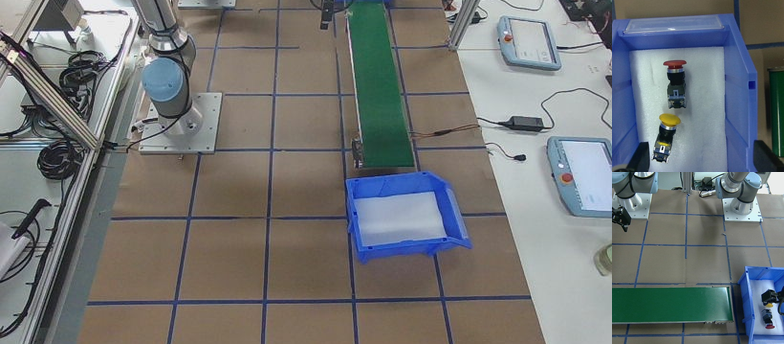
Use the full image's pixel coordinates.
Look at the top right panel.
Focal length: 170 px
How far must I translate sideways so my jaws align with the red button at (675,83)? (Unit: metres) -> 0.032 metres to the left, approximately.
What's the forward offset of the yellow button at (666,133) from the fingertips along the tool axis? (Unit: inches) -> 5.1 inches ahead.
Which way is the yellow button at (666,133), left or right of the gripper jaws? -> The yellow button at (666,133)? left.
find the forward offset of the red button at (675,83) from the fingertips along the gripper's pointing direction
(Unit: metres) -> 0.128 metres ahead.
